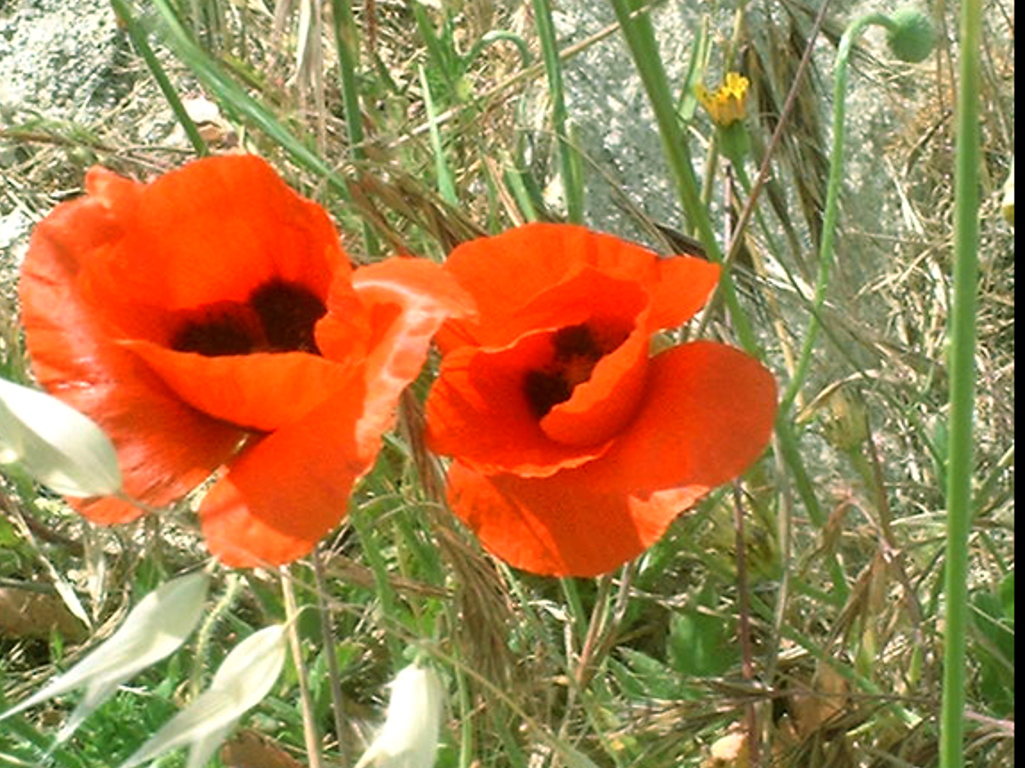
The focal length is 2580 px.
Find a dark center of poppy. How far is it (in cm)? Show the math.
Pixel: (254, 324)
Opposite edges: (172, 342), (324, 309)
Size in the image = √((324 − 172)² + (342 − 309)²) = 156 px
Actual size ≈ 2.6 cm
Distance = focal length × actual size ÷ size in the image = 2580 × 2.6 ÷ 156 = 43.0 cm
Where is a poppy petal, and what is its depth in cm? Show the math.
Pixel: (109, 367)
Opposite edges: (45, 220), (166, 502)
Size in the image = √((166 − 45)² + (502 − 220)²) = 307 px
Actual size ≈ 5.0 cm
Distance = focal length × actual size ÷ size in the image = 2580 × 5.0 ÷ 307 = 42.0 cm
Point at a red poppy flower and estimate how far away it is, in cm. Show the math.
Pixel: (227, 345)
Opposite edges: (49, 217), (374, 459)
Size in the image = √((374 − 49)² + (459 − 217)²) = 405 px
Actual size ≈ 6.5 cm
Distance = focal length × actual size ÷ size in the image = 2580 × 6.5 ÷ 405 = 41.4 cm
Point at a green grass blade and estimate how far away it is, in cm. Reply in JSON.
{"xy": [959, 422], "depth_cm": 35.9}
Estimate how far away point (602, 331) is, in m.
0.444
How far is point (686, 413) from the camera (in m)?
0.421
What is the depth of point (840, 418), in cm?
50.1
